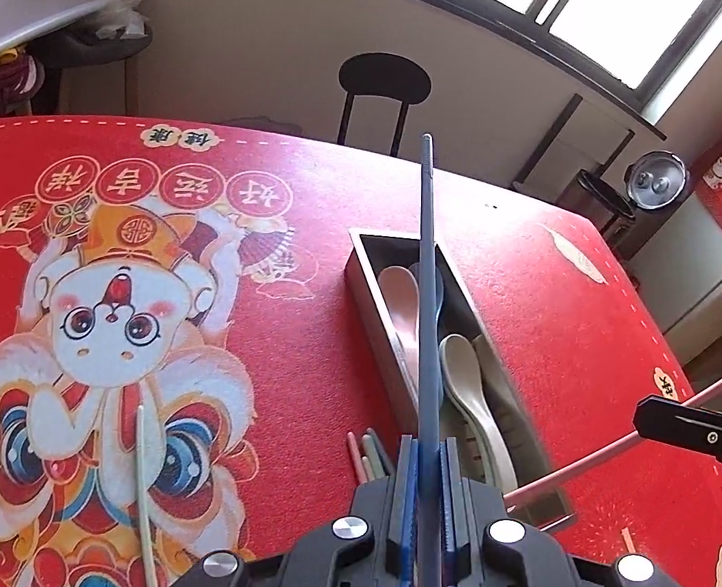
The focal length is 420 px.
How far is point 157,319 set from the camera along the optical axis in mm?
292

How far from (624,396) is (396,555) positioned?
0.458 meters

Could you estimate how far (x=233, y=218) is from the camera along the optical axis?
0.390m

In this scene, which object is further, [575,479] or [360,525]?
[575,479]

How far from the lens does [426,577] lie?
9.9 cm

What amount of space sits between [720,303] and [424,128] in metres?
1.442

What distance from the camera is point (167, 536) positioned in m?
0.196

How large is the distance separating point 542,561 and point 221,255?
0.343 m

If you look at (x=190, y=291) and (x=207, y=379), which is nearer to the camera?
(x=207, y=379)

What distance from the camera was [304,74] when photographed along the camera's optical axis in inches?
43.28

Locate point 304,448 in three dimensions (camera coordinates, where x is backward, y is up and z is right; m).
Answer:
(-0.265, -0.101, -0.040)

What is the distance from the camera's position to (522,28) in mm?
1152

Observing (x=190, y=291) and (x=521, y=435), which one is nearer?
(x=521, y=435)

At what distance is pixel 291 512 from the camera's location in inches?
9.12

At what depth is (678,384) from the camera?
1.553 feet

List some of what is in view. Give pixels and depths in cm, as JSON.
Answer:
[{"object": "red tablecloth", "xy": [307, 364], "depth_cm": 31.1}, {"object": "blue chopstick", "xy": [428, 323], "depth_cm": 14.6}, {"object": "single pale green chopstick", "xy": [143, 501], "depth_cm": 20.0}, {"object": "metal tray", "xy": [372, 323], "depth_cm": 33.7}, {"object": "black chair", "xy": [385, 91], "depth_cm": 94.0}]

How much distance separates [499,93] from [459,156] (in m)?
0.279

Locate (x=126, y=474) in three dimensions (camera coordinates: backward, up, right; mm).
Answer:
(-212, -104, -148)
